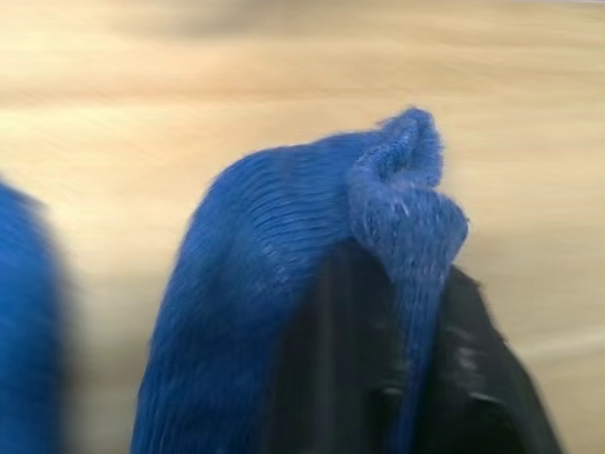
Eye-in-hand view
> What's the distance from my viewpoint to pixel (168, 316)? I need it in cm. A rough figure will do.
10cm
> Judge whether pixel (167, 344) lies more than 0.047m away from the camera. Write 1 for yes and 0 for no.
1
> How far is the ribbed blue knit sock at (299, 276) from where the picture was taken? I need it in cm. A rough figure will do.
9cm
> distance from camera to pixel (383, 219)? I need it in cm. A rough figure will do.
9cm
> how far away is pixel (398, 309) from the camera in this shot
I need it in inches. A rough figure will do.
3in
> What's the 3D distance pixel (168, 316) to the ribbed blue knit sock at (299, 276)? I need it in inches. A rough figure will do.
1in
